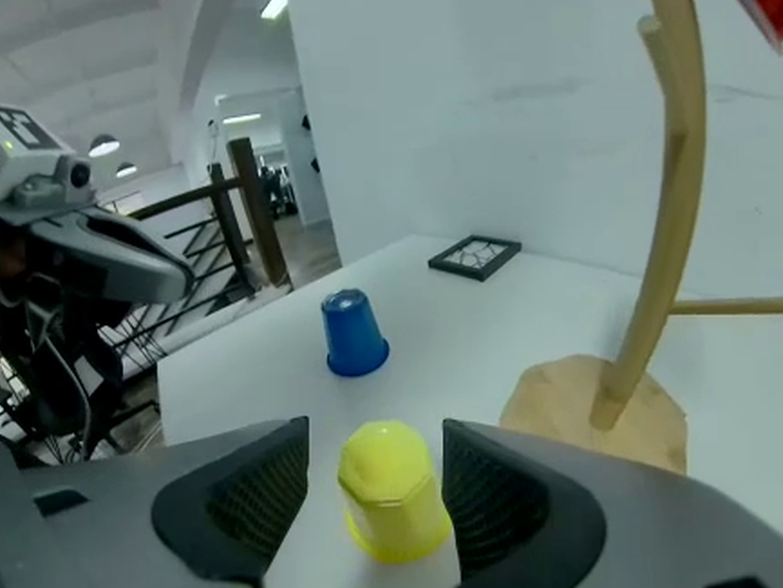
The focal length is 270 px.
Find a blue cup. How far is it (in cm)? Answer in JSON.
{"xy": [360, 350], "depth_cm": 28.2}
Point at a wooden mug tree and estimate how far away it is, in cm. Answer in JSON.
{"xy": [584, 400], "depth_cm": 19.0}
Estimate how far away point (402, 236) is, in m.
0.732
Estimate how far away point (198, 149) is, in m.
3.276
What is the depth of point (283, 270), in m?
2.180
